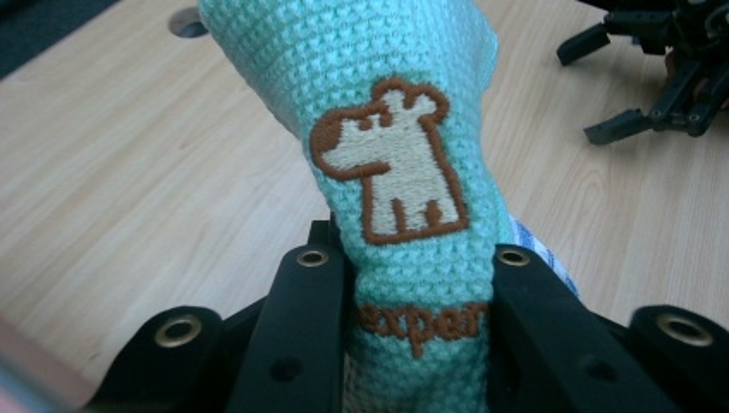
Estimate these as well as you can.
What's the camera depth reading for the cloth at pixel <404, 110>?
Answer: 0.073 metres
What's the camera depth reading for the spot at <28, 104>?
Answer: 0.301 metres
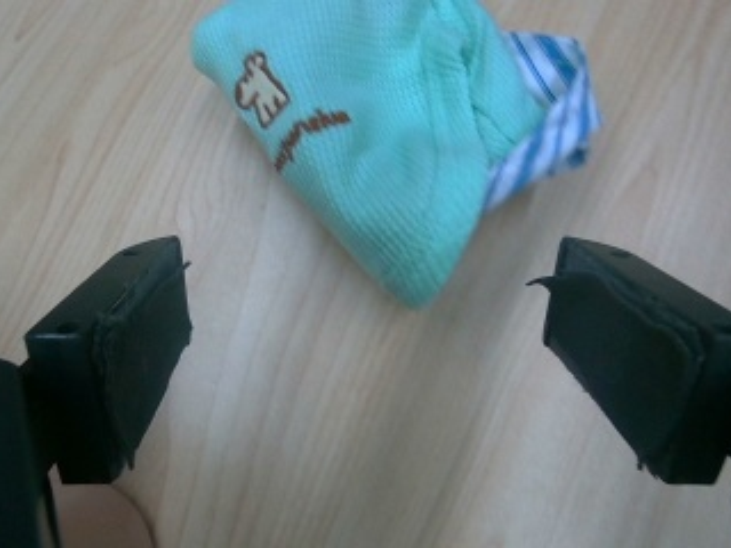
What's the camera depth reading for the cloth at pixel <384, 138>?
Answer: 0.155 metres
What's the camera depth reading for the spot at <702, 170>?
Answer: 0.188 metres
